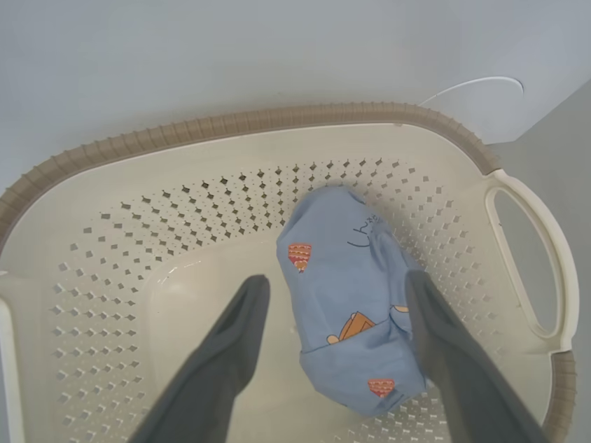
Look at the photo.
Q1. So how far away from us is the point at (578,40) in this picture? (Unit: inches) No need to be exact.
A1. 8 in

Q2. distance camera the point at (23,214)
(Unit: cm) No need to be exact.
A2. 18 cm

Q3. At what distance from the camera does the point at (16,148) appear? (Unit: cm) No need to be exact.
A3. 21 cm

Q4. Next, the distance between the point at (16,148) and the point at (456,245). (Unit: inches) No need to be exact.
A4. 11 in

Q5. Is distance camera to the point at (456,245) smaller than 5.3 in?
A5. No

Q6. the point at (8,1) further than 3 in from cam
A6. Yes

